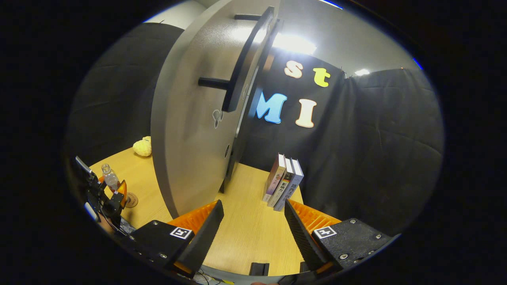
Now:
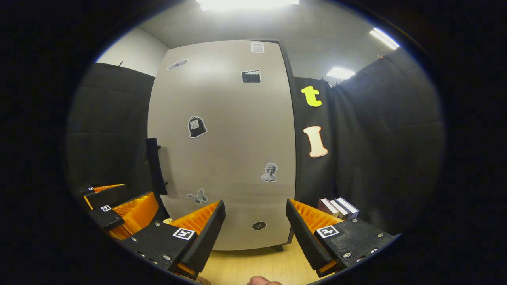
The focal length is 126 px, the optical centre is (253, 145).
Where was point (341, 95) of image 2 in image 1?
[350, 86]
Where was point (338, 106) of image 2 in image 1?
[342, 93]
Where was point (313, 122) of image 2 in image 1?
[311, 97]
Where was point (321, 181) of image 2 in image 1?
[296, 149]
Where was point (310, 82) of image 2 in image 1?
[327, 66]
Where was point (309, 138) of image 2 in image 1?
[302, 108]
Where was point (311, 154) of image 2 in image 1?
[297, 122]
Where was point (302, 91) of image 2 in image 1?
[314, 69]
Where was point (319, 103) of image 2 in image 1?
[326, 84]
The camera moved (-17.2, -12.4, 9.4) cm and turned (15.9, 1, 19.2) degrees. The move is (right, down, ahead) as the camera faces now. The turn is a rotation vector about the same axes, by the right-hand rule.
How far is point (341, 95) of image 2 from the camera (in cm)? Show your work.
In image 1: (350, 86)
Lens distortion: too large to triangulate
Depth by eye ≈ 96.5 cm
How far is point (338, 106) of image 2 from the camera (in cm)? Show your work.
In image 1: (342, 93)
Lens distortion: too large to triangulate
Depth by eye ≈ 100.2 cm
